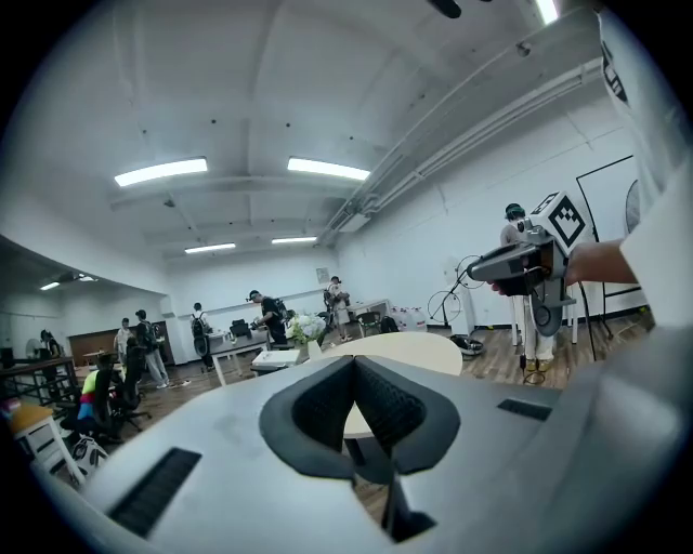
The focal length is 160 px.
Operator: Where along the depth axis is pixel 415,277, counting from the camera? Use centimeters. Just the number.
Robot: 312.3
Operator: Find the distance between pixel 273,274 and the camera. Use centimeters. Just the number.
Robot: 466.9
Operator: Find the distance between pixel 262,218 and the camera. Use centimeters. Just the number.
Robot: 355.5
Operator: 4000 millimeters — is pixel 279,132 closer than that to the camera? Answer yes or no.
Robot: Yes
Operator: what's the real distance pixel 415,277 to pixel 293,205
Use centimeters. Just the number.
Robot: 306.8
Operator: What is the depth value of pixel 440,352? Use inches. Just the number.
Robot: 28.7
